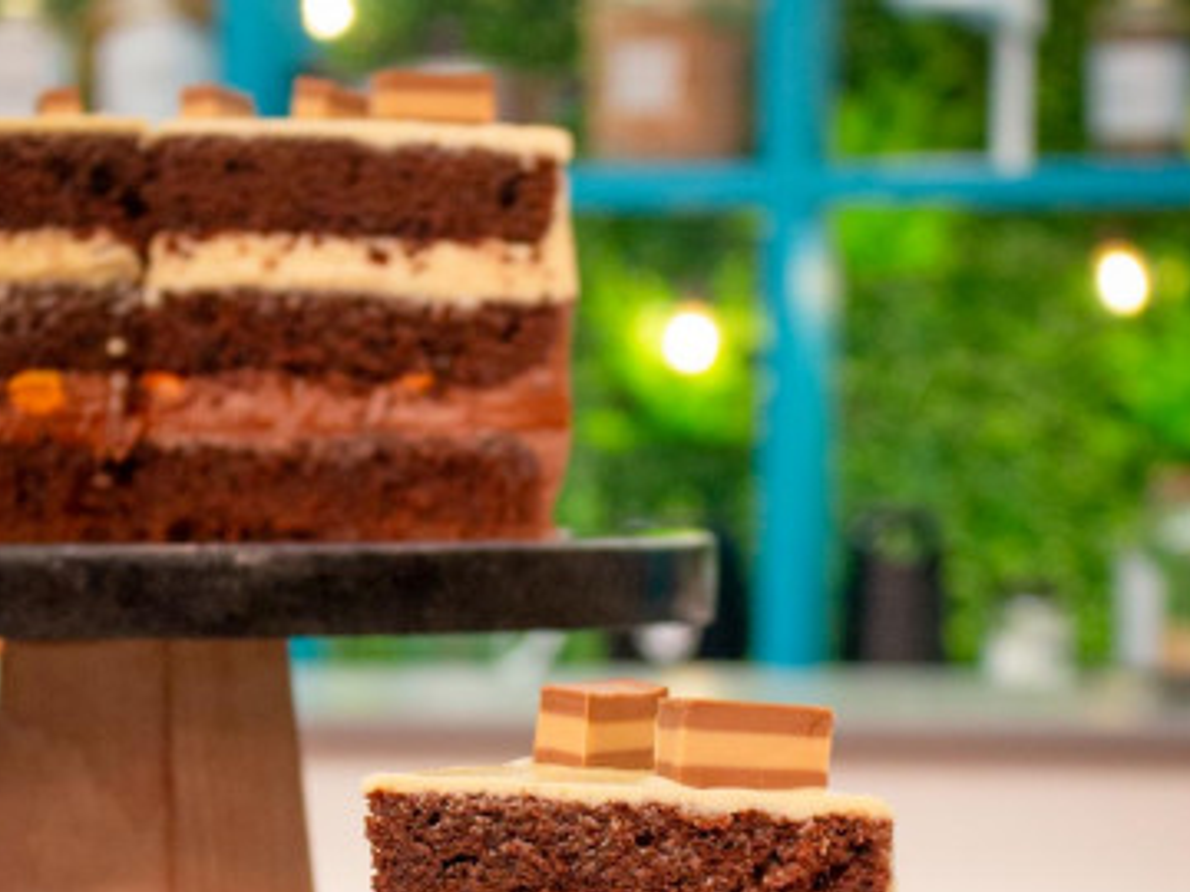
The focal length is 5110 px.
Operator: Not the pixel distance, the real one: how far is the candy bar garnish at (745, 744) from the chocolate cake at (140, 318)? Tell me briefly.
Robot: Around 12.6 inches.
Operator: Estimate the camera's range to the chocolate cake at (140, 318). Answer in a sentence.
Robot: It's about 46.7 inches away.
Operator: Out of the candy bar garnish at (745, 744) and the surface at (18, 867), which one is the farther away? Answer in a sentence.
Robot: The surface at (18, 867) is further away.
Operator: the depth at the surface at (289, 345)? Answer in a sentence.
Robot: It's roughly 47.5 inches from the lens.
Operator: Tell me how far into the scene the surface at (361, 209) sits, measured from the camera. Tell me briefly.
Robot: Roughly 47.6 inches.
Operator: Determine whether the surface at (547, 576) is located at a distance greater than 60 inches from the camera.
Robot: Nope
